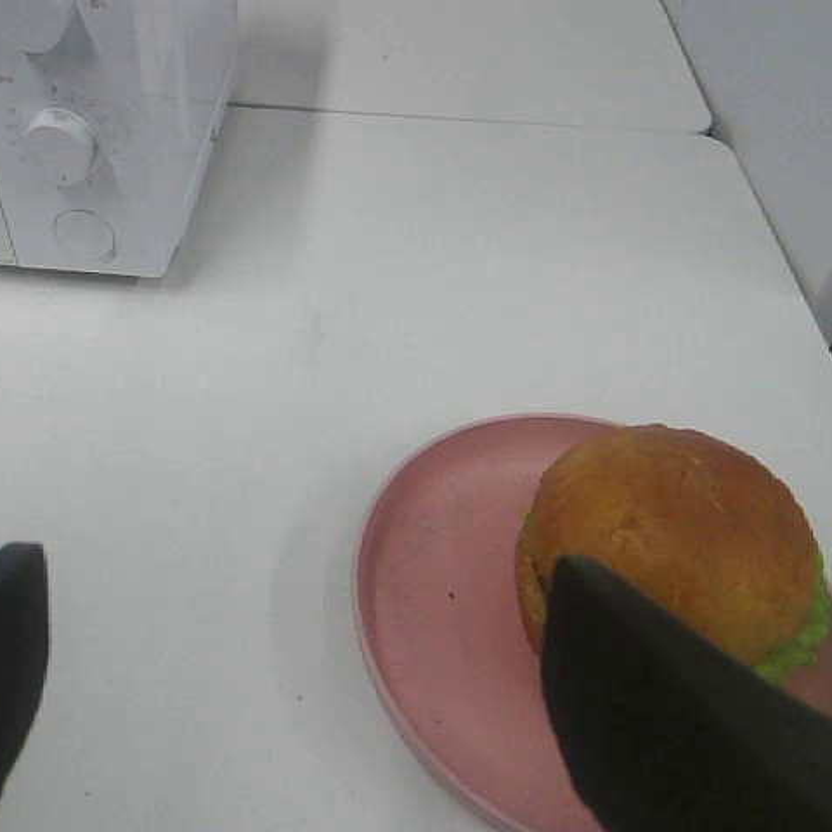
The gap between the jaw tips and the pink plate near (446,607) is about 283 mm.
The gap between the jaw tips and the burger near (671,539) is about 219 mm.
